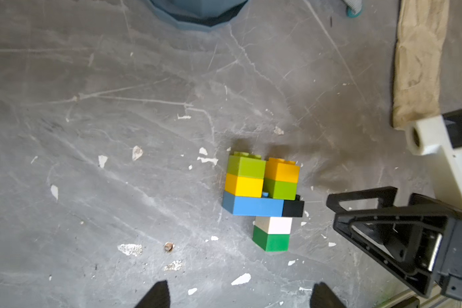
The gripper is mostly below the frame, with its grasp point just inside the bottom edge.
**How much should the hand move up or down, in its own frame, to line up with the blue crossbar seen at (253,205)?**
down: 5.2 centimetres

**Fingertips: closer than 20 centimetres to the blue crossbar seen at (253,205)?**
yep

